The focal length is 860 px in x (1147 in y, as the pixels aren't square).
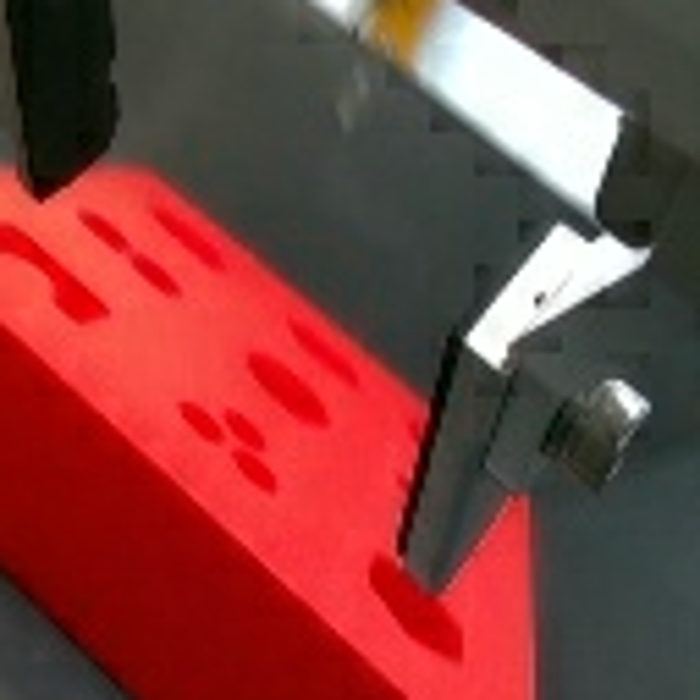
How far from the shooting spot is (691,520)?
46.8 cm

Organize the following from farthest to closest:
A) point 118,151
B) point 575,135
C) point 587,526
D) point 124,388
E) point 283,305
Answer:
point 575,135
point 118,151
point 587,526
point 283,305
point 124,388

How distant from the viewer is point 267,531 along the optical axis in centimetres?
23.5

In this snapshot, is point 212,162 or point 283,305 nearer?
point 283,305

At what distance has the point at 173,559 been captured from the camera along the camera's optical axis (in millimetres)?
226

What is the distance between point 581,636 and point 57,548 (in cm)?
26.2

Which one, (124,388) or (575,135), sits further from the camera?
(575,135)

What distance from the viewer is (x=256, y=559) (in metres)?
0.22

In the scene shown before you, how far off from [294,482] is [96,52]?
14.0 centimetres

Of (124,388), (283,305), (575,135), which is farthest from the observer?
(575,135)

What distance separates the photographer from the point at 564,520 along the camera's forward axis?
0.52 m

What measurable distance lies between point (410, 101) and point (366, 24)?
67mm

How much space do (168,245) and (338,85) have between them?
201 mm

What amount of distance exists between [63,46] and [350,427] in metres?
0.21

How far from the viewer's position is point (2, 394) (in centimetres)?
23.0

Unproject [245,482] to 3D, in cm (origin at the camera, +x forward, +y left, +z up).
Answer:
(24.9, 3.1, -2.9)

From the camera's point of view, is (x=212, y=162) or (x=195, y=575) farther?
(x=212, y=162)

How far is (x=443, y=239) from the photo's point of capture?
0.55 metres

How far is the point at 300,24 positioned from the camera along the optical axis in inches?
21.38

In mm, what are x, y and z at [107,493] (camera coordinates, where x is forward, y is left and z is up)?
(227, 66, -29)

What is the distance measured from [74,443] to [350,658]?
8.6 centimetres

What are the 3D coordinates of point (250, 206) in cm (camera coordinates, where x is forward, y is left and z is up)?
(54.0, 6.2, 6.6)

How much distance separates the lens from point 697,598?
1.328 feet
